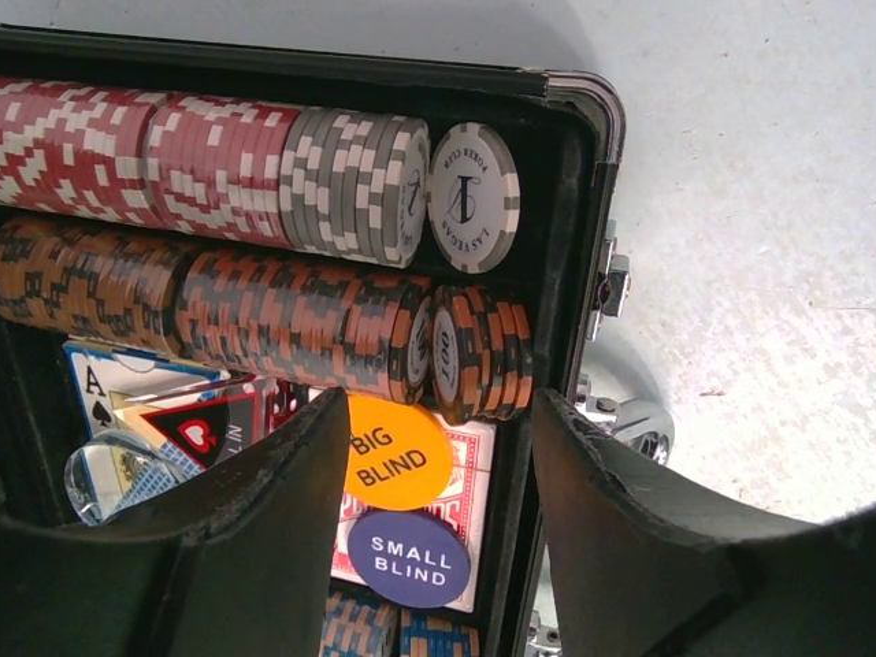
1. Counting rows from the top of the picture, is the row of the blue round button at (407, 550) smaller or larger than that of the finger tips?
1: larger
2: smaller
1
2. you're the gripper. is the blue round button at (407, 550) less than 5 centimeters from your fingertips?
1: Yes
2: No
2
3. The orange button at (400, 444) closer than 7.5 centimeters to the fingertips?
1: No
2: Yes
2
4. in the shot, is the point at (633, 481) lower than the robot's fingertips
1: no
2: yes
2
